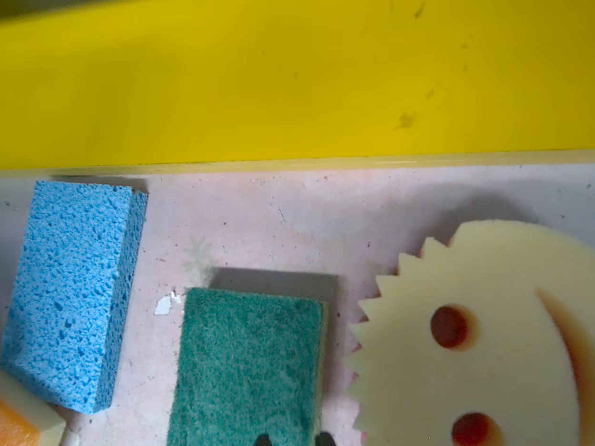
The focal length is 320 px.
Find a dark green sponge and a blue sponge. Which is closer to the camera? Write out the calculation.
Dark green sponge: pixel (251, 340), depth ~ 15.0 cm
Blue sponge: pixel (84, 227), depth ~ 18.8 cm
Compare the depths: 15.0 < 18.8
Answer: dark green sponge
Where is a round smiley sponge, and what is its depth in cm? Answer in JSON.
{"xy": [520, 389], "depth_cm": 10.6}
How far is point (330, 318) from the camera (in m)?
0.16
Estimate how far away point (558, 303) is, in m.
0.11
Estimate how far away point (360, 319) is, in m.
0.16
